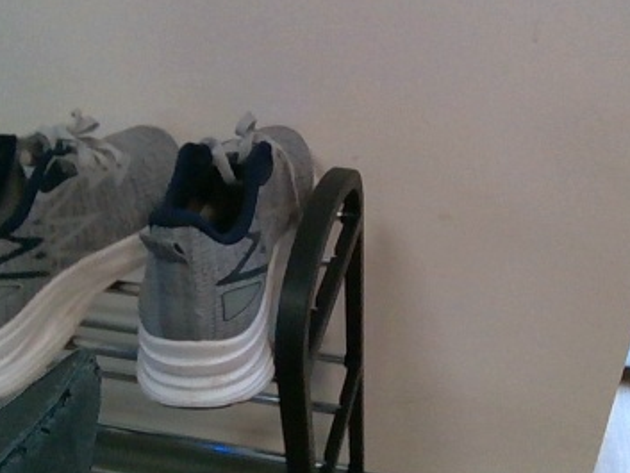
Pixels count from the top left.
Please report the distance between the lens and the surface at (152, 120).
Answer: Approx. 586 millimetres
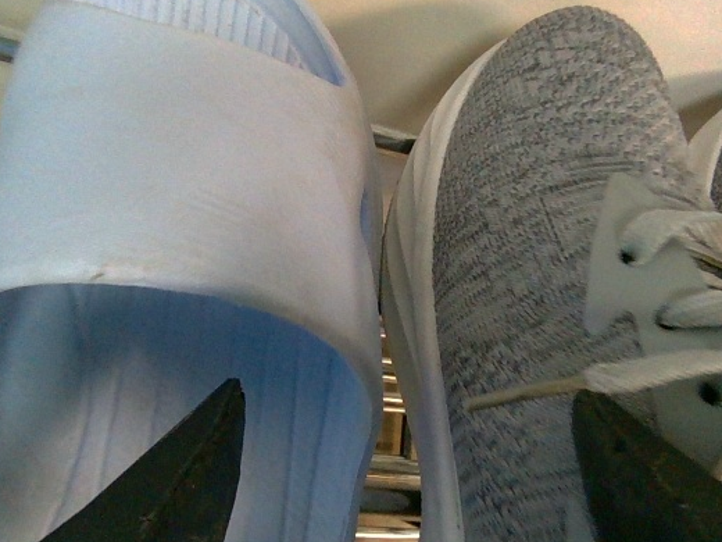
Please report the distance between the lens and the surface at (318, 456).
Answer: Approx. 135 millimetres
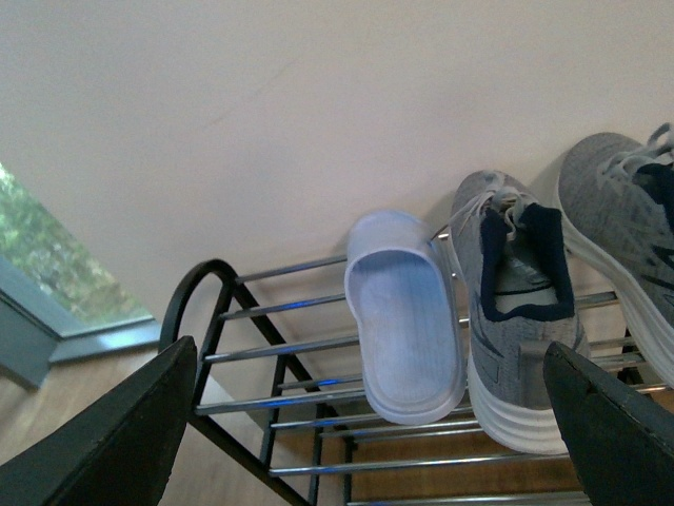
Please report the distance between the lens and the blue slipper seen at (405, 317).
Answer: Approx. 381 millimetres
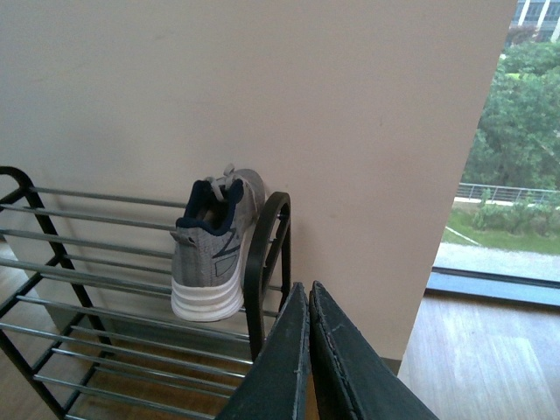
Please report the distance between the lens and the surface at (136, 96).
Answer: Approx. 504 millimetres
